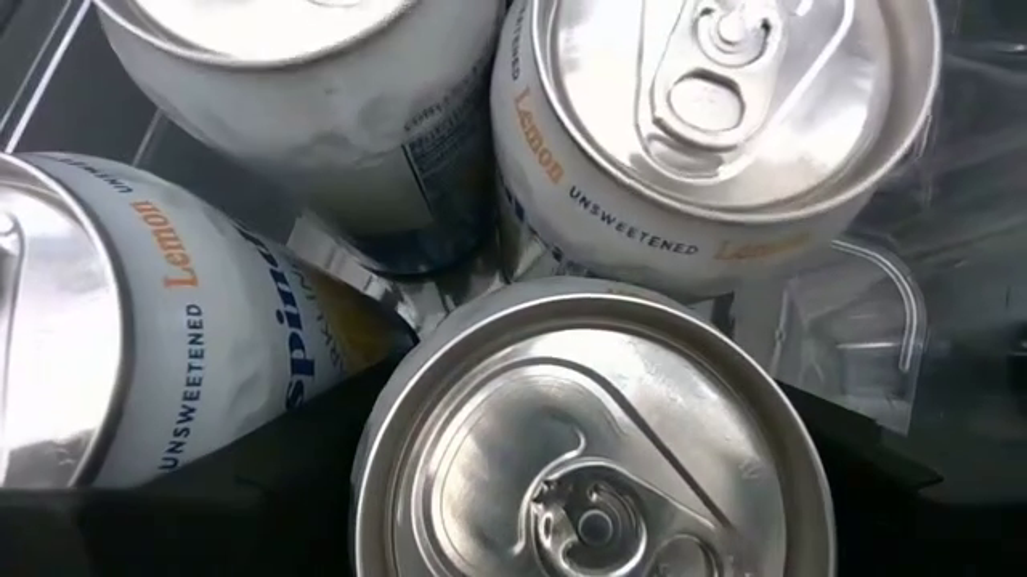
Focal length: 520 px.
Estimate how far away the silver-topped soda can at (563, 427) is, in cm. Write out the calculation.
True size ≈ 5.4 cm
Opposite edges: (368, 427), (803, 427)
Apparent size = 803 − 368 = 435 px
Depth = focal length × true size / apparent size = 520 × 5.4 / 435 = 6.5 cm
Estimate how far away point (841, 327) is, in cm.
17.8
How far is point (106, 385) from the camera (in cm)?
5.3
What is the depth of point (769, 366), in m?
0.179
